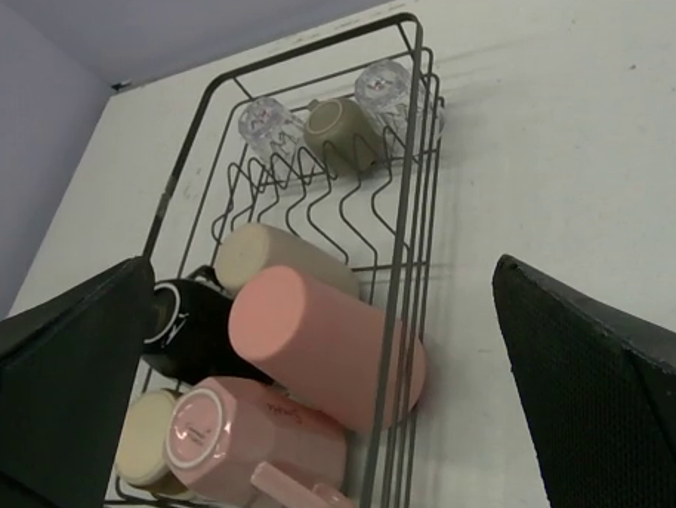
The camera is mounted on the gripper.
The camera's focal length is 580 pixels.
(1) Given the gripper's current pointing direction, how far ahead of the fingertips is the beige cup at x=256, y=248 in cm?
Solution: 14.8 centimetres.
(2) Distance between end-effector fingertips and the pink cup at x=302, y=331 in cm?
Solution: 19.6 centimetres.
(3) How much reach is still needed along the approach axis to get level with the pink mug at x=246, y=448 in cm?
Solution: 1.5 centimetres.
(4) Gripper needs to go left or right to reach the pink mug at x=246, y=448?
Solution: Left.
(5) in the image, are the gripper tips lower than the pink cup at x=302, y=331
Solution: No.
